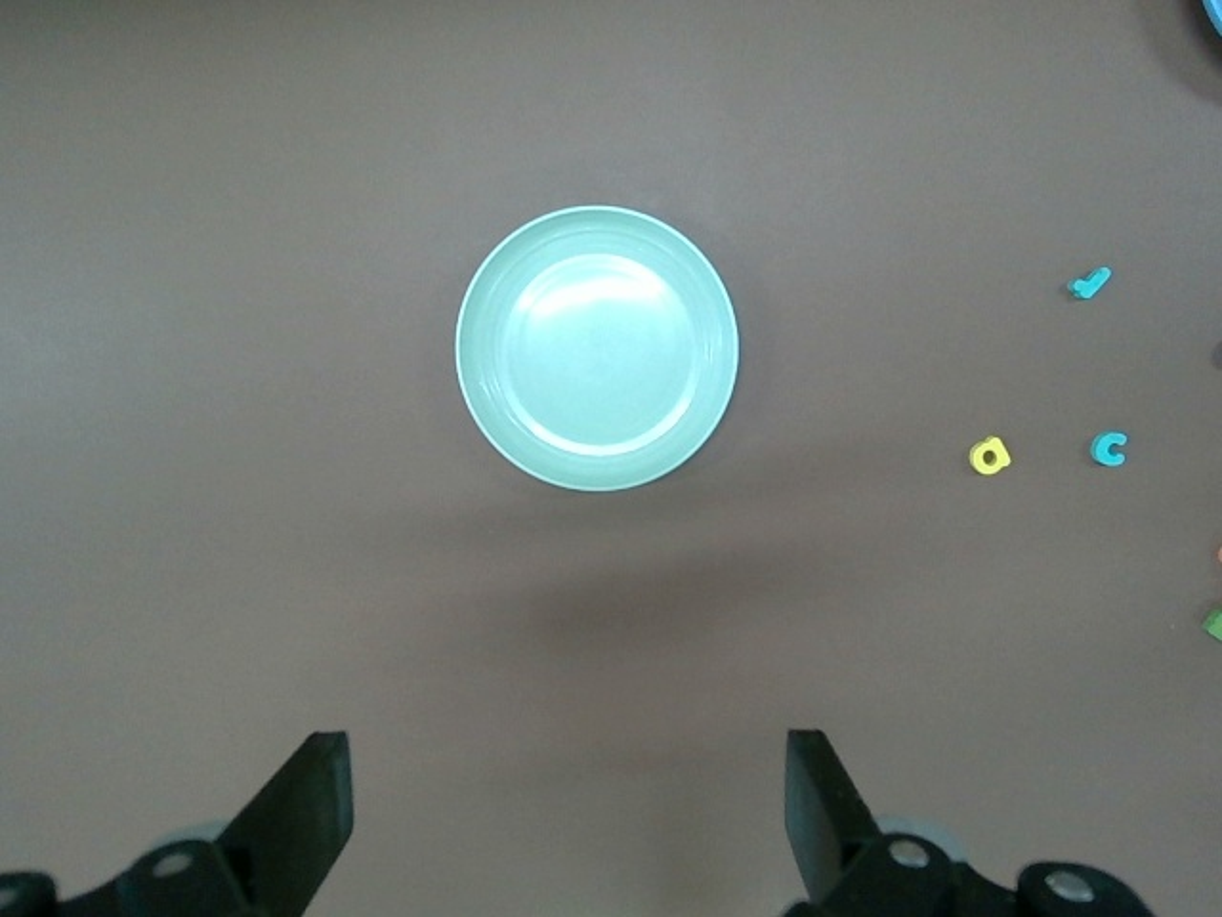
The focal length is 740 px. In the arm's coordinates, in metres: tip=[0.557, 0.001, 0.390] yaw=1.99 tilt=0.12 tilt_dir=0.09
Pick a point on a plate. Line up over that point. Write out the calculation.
Plate: at (596, 342)
Where the gripper would land: (623, 445)
Offset right in the picture ≈ -0.019 m
Offset up in the picture ≈ 0.074 m
Picture right, in the arm's axes = (cos(yaw), sin(yaw)) = (cos(1.99), sin(1.99)) = (-0.407, 0.913)
Picture up, in the arm's axes = (-sin(yaw), cos(yaw)) = (-0.913, -0.407)
Move = offset right × picture right + offset up × picture up = -0.019 × (-0.407, 0.913) + 0.074 × (-0.913, -0.407) = (-0.060, -0.047) m
New position = tip + move = (0.557, 0.001) + (-0.060, -0.047) = (0.497, -0.046) m
Distance to move = √((-0.060)² + (-0.047)²) = 0.076 m
Lined up to begin with (within 0.02 m)? 0.076 ≥ 0.02, so no
